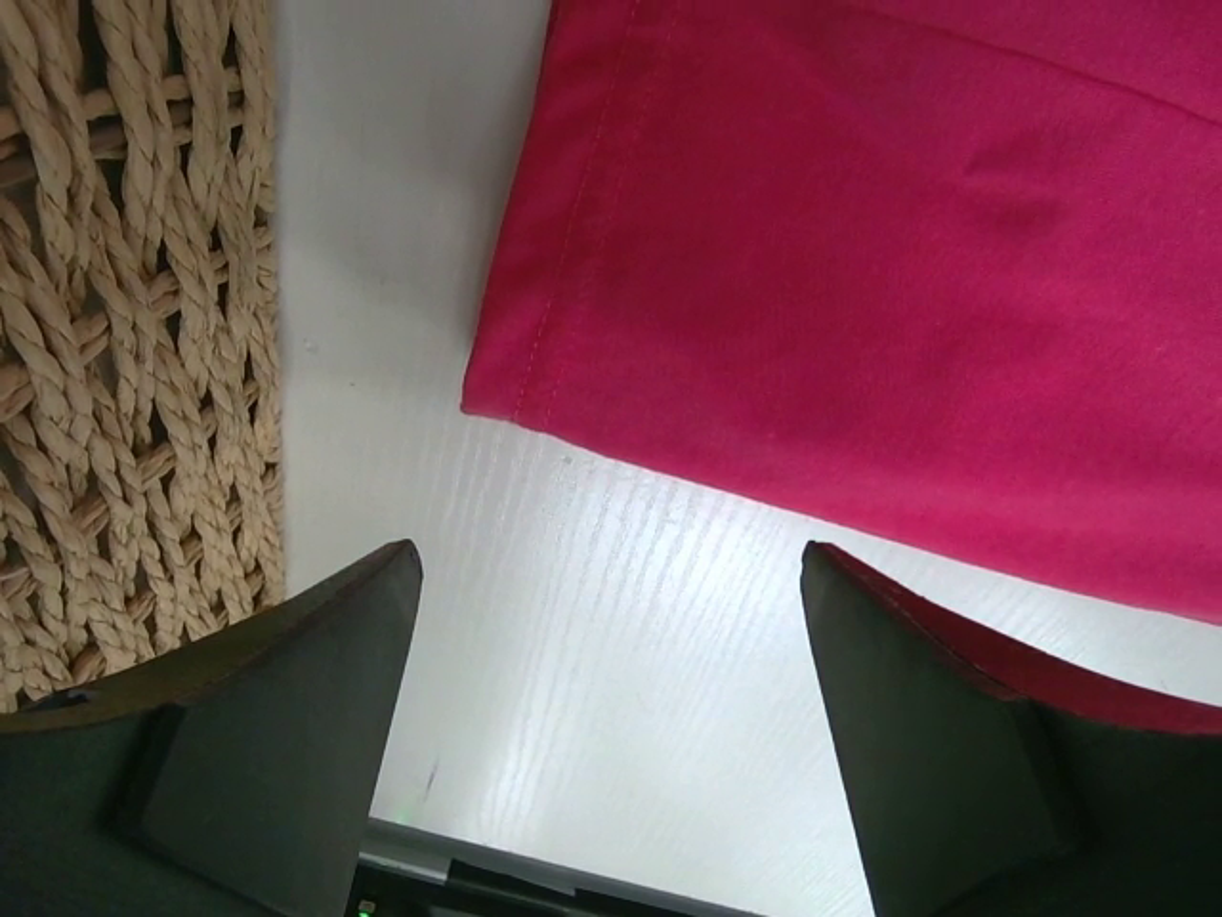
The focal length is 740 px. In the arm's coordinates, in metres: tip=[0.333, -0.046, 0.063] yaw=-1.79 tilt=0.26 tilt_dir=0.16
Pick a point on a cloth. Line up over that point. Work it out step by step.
Cloth: pixel (867, 266)
Going straight down, the gripper lands at: (605, 453)
Error right in the image ≈ 0.053 m
Error up in the image ≈ 0.046 m
Image right, in the arm's axes = (cos(yaw), sin(yaw)) = (cos(-1.79), sin(-1.79)) = (-0.217, -0.976)
Image up, in the arm's axes = (-sin(yaw), cos(yaw)) = (0.976, -0.217)
Move = error right × image right + error up × image up = 0.053 × (-0.217, -0.976) + 0.046 × (0.976, -0.217) = (0.033, -0.062) m
New position = tip + move = (0.333, -0.046) + (0.033, -0.062) = (0.366, -0.108) m
Distance to move = √(0.033² + (-0.062)²) = 0.070 m
Lined up before moving (within 0.02 m)? 0.070 ≥ 0.02, so no
